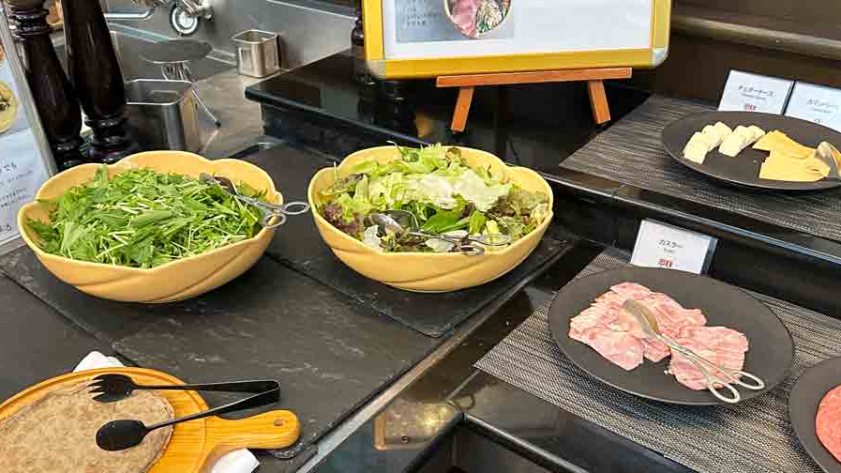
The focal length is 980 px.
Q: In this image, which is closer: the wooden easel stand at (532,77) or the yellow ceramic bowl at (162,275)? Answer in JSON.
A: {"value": "yellow ceramic bowl"}
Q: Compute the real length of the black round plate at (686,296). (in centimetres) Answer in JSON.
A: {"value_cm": 28.2}
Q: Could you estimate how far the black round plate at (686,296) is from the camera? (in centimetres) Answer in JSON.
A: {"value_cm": 118.3}
